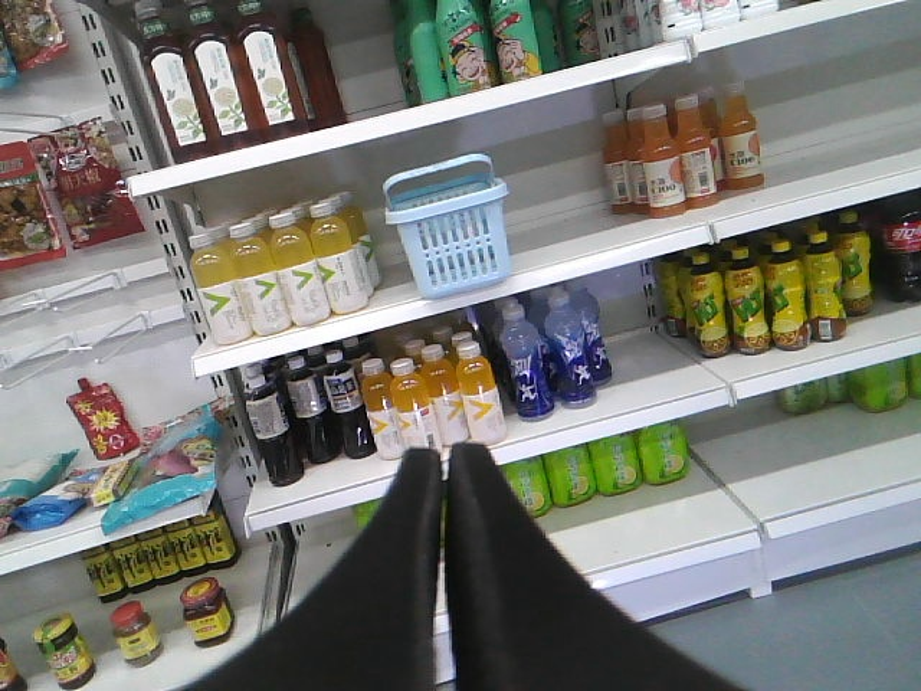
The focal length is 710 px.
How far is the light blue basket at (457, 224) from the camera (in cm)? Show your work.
True span ~ 16.0 cm
Endpoints: (402, 240), (502, 213)
Span in pixels = sqrt((502 - 402)**2 + (240 - 213)**2) = 104 px
Distance = focal length * true span / span in pixels = 710 * 16.0 / 104 = 109.2 cm
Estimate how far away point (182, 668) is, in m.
1.288
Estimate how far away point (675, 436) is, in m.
1.442
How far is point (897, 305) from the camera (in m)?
1.401
